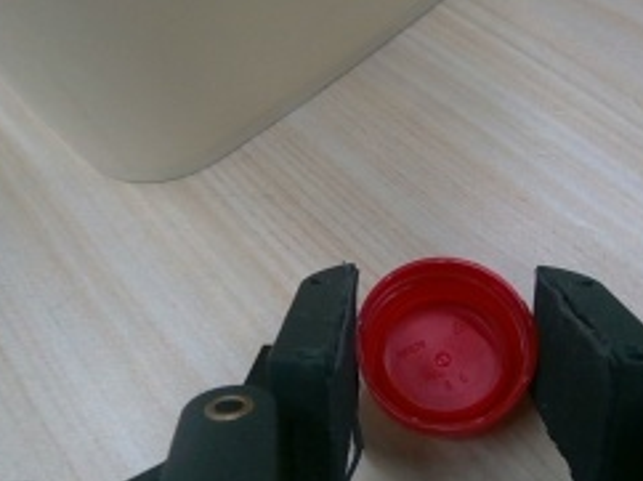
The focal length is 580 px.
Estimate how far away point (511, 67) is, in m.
0.153
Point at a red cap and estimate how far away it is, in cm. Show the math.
Location: (447, 344)
Endpoints: (447, 259), (447, 434)
Size in the image = 434 − 259 = 175 px
Actual size ≈ 2.9 cm
Distance from the camera = focal length × actual size ÷ size in the image = 580 × 2.9 ÷ 175 = 9.6 cm
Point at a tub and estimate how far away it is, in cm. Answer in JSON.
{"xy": [192, 49], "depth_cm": 11.8}
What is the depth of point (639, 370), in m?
0.068
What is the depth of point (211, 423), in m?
0.064
